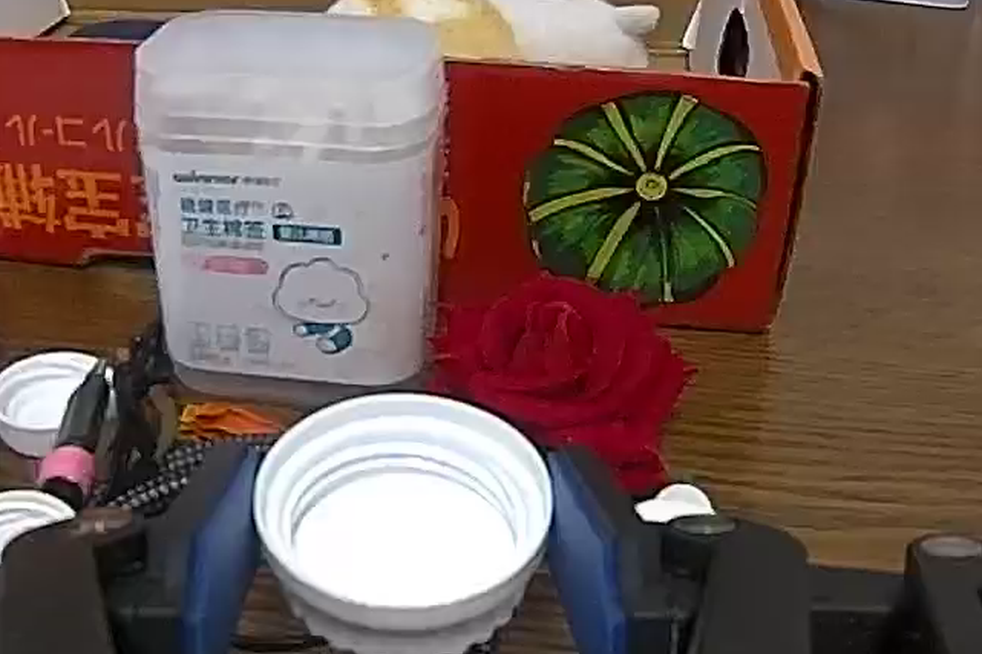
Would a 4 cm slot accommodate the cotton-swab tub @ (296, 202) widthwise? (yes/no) No.
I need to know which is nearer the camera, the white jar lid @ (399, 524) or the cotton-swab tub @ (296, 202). The white jar lid.
